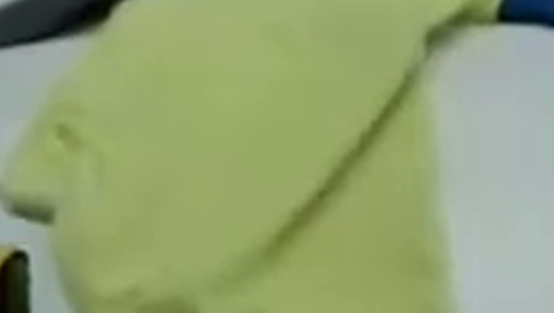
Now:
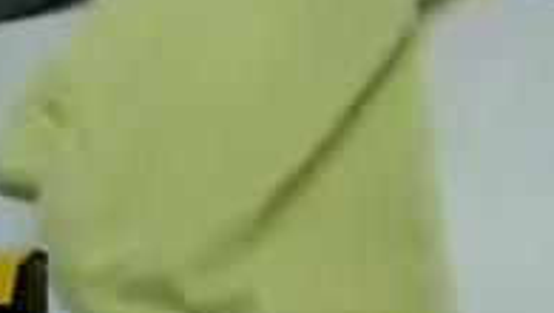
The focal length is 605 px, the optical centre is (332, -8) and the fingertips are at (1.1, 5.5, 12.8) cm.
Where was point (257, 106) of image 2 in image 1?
[269, 137]
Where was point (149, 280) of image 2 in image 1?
[165, 302]
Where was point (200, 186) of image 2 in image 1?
[215, 213]
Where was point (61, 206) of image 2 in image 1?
[77, 229]
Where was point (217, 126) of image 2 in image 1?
[230, 155]
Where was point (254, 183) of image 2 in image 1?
[267, 211]
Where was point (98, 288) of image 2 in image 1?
[115, 311]
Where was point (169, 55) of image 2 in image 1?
[182, 84]
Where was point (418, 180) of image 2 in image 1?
[425, 214]
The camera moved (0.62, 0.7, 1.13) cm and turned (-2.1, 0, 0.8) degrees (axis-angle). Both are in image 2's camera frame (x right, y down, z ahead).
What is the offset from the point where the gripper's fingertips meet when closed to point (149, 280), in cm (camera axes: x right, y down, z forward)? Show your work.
Same point in image 1: (165, 302)
Lens distortion: significant, but it mostly cancels in the depth
Corrected for the turn = (165, 302) rotated by (2.1, 0, -0.8) degrees = (172, 277)
Disparity in x = 172 − 149 = 23 px
Pixels from centre = 172 − 332 = -160 px
Depth = (focal length × move right − pixels from centre × move ahead) / disparity = (605 × 0.62 − (-160) × 1.13) / 23 = (375.1 − (-180.8)) / 23 = 555.9 / 23 = 24.2 cm
Right of the camera ≈ -8.3 cm
Down from the camera ≈ 13.0 cm
From the fingertips = (right, down, depth) − fingertips = (-8.3, 13.0, 24.2) − (1.1, 5.5, 12.8) = (-9.4, 7.5, 11.4) cm
Between the fingers? no
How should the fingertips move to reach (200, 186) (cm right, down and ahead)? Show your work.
Same point in image 1: (215, 213)
Lens distortion: significant, but it mostly cancels in the depth
Corrected for the turn = (215, 213) rotated by (2.1, 0, -0.8) degrees = (219, 190)
Disparity in x = 219 − 200 = 19 px
Pixels from centre = 219 − 332 = -113 px
Depth = (focal length × move right − pixels from centre × move ahead) / disparity = (605 × 0.62 − (-113) × 1.13) / 19 = (375.1 − (-127.69)) / 19 = 502.79 / 19 = 26.5 cm
Right of the camera ≈ -6.1 cm
Down from the camera ≈ 9.0 cm
From the fingertips = (right, down, depth) − fingertips = (-6.1, 9.0, 26.5) − (1.1, 5.5, 12.8) = (-7.2, 3.5, 13.7) cm
Between the fingers? no
